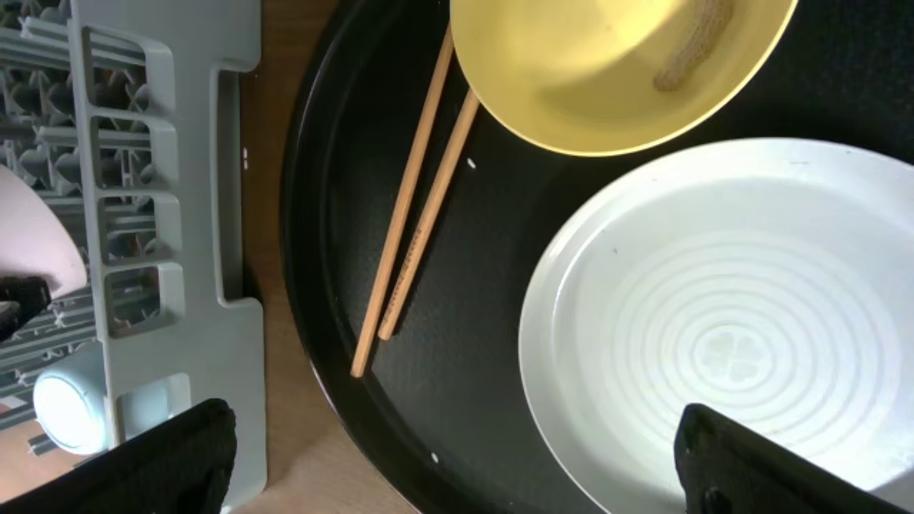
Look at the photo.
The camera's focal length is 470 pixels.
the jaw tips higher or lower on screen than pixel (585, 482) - Higher.
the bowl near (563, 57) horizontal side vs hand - Right.
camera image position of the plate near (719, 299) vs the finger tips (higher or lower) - Higher.
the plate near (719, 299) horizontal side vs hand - Right.
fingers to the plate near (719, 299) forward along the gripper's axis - 10.7 centimetres.
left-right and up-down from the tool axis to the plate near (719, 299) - Right by 11.8 centimetres, down by 3.1 centimetres.
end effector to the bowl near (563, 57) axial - 16.3 centimetres.
